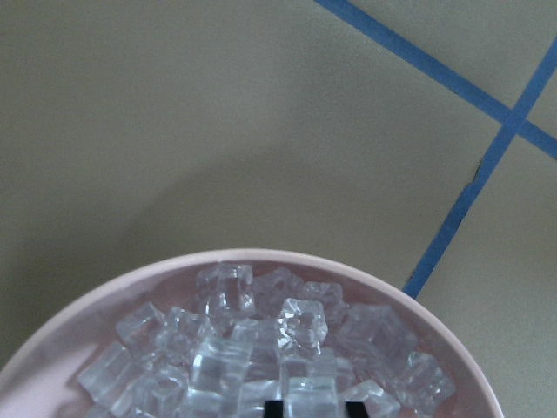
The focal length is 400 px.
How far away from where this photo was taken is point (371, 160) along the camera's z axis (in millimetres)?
235

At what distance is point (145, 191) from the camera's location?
22.7 cm

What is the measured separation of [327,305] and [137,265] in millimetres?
113

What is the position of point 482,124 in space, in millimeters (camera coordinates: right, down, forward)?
(120, -49, 238)

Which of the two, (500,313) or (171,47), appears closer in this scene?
(171,47)

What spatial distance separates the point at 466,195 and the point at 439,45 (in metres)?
0.089

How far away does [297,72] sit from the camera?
228 mm

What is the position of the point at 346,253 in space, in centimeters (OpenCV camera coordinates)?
(4.0, 2.7, 23.8)

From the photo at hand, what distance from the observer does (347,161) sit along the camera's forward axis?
0.234 m

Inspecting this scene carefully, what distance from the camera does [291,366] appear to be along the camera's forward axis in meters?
0.173

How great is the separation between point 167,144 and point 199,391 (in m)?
0.130

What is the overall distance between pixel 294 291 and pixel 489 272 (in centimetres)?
13.2

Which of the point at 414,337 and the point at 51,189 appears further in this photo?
the point at 51,189

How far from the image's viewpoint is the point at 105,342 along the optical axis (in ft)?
0.631

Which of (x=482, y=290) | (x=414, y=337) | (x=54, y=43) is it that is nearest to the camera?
(x=414, y=337)

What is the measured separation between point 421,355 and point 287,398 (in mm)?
59

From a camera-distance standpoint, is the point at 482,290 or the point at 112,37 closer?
the point at 112,37

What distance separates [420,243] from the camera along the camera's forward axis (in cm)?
24.1

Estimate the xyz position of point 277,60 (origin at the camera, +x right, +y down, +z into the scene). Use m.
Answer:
(-0.001, -0.083, 0.227)

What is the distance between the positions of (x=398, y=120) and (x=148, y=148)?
5.67 inches

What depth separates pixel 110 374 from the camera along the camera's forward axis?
19.0cm

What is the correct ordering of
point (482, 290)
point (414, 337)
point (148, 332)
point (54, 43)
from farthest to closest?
1. point (482, 290)
2. point (54, 43)
3. point (148, 332)
4. point (414, 337)

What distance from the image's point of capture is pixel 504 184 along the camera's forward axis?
0.242 meters
